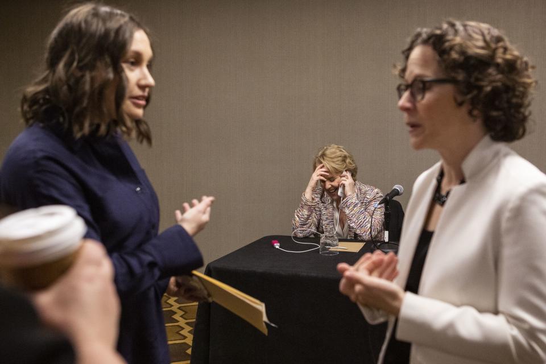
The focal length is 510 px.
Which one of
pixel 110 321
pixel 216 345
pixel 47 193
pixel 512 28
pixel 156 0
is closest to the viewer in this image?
pixel 110 321

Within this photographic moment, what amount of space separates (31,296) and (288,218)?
5.10 meters

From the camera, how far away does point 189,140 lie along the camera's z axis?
5.86 metres

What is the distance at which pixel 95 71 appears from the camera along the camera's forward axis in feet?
4.48

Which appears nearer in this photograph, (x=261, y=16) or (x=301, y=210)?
(x=301, y=210)

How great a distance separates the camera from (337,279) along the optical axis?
109 inches

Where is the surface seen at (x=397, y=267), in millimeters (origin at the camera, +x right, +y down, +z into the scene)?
(371, 254, 1525)

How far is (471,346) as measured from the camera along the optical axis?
3.98 feet

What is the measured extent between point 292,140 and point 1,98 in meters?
3.56

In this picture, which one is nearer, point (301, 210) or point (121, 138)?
point (121, 138)

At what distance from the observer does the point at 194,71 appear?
5789mm

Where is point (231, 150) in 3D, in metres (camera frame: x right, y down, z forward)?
(-0.47, -0.35, 5.73)

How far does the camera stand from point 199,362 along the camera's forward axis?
9.80ft

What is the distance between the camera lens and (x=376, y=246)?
3.47m

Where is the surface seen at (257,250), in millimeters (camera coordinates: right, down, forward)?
(-105, 459, 3443)

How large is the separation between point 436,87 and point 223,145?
4492 mm

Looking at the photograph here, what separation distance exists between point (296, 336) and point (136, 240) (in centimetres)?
168

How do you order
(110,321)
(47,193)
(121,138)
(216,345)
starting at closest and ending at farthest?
(110,321), (47,193), (121,138), (216,345)

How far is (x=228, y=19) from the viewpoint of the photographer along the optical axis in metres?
5.66

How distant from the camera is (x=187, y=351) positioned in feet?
12.7

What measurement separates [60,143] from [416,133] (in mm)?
964

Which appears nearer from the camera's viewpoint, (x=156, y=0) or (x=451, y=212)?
(x=451, y=212)

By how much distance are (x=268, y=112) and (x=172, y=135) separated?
117 centimetres
